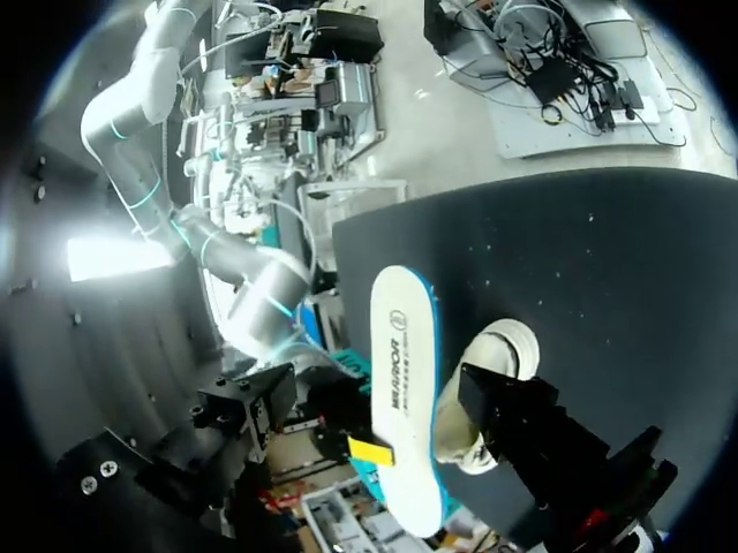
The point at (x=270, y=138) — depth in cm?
296
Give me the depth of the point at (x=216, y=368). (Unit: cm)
388
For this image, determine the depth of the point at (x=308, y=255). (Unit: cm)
129
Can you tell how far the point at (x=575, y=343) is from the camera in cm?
17
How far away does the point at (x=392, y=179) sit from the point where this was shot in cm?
161
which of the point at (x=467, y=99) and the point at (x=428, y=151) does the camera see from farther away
point at (x=428, y=151)
